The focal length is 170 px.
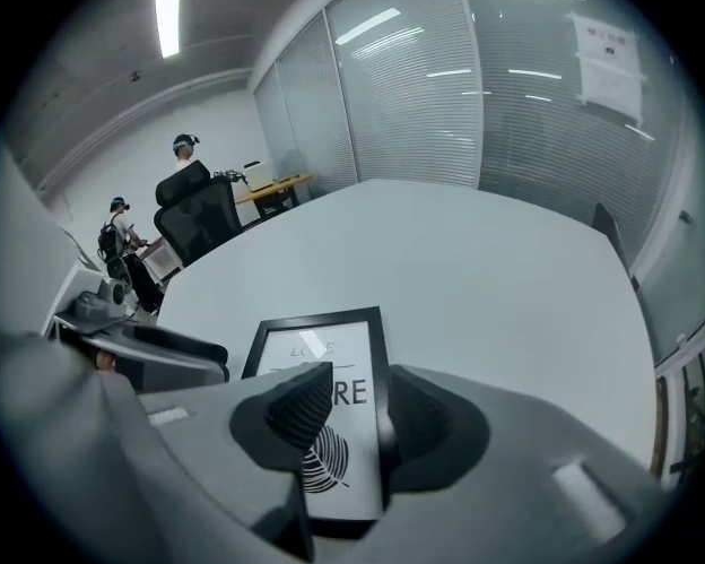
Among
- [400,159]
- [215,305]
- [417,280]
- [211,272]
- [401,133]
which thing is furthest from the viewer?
[400,159]

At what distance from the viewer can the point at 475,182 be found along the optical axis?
83.7 cm

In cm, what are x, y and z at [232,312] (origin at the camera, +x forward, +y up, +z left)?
(25.9, -5.3, 20.7)

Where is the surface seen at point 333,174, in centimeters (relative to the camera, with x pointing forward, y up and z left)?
(177.2, 123.3, 21.9)

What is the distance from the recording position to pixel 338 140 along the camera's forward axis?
55.54 inches

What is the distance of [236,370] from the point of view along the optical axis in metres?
0.179

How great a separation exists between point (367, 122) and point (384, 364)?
65.39 inches

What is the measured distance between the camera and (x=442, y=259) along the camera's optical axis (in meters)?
0.256

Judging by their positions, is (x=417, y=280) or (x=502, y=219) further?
(x=502, y=219)

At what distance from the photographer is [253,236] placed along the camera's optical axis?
19.98 inches

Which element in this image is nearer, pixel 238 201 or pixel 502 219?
pixel 502 219

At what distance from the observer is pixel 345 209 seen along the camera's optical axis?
0.508m

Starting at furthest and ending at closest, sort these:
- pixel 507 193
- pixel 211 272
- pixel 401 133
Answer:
pixel 401 133
pixel 507 193
pixel 211 272

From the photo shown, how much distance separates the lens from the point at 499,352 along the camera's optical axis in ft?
0.444

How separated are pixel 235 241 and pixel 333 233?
0.388 metres

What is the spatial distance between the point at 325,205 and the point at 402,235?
37.7 cm

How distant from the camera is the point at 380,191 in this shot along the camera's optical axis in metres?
0.598

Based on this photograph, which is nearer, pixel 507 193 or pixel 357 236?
pixel 357 236

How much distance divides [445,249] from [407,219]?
143 mm

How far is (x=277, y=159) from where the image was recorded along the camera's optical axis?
2525 mm

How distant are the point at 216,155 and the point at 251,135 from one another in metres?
0.716

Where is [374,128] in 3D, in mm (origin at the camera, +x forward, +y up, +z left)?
(1082, 1225, -168)

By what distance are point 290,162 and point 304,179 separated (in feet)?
3.654
